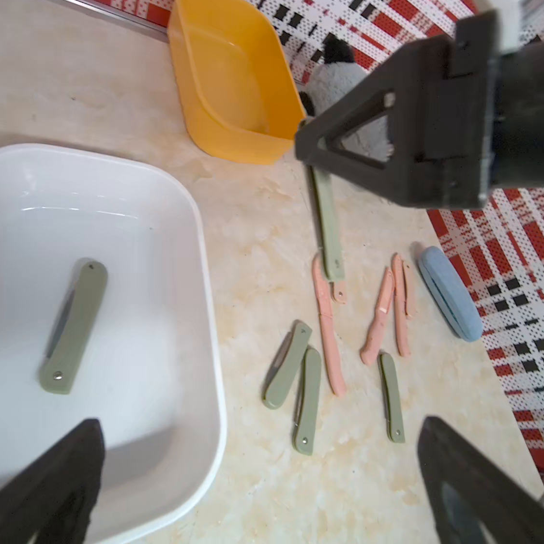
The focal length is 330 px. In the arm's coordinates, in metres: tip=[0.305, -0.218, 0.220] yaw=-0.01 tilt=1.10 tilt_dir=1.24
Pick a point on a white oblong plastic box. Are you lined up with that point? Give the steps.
White oblong plastic box: pixel (49, 208)
Going straight down, the gripper lands at: (114, 449)
Gap right in the picture ≈ -0.093 m
Gap up in the picture ≈ 0.172 m
Picture right, in the arm's axes = (cos(yaw), sin(yaw)) = (cos(-0.01), sin(-0.01)) = (1.000, -0.010)
Picture up, in the arm's axes = (-sin(yaw), cos(yaw)) = (0.010, 1.000)
Move = gap right · picture right + gap up · picture up = -0.093 · (1.000, -0.010) + 0.172 · (0.010, 1.000) = (-0.091, 0.173) m
New position = tip + move = (0.305, -0.218) + (-0.091, 0.173) = (0.214, -0.045) m
Length of the move = √((-0.091)² + 0.173²) = 0.195 m
Lined up (within 0.02 m)? 0.195 ≥ 0.02, so no
